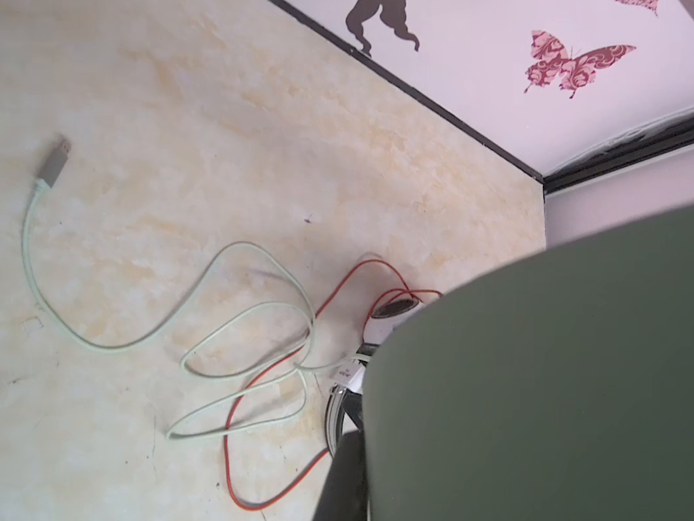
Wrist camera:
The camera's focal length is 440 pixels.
greater camera distance (the spot at pixel column 16, row 39, the spot at pixel column 653, row 23): The spot at pixel column 653, row 23.
the spot at pixel column 133, row 67 observed depth: 50.0 cm.
spatial distance the spot at pixel column 133, row 67 to the spot at pixel column 406, row 43: 44.2 cm.
the spot at pixel column 16, row 39 → the spot at pixel column 27, row 278 length: 22.6 cm.
proximity winner the spot at pixel column 173, row 306 vs the spot at pixel column 406, row 43: The spot at pixel column 173, row 306.
closest to lens, the spot at pixel column 250, row 489 or the spot at pixel column 27, row 278: The spot at pixel column 27, row 278.
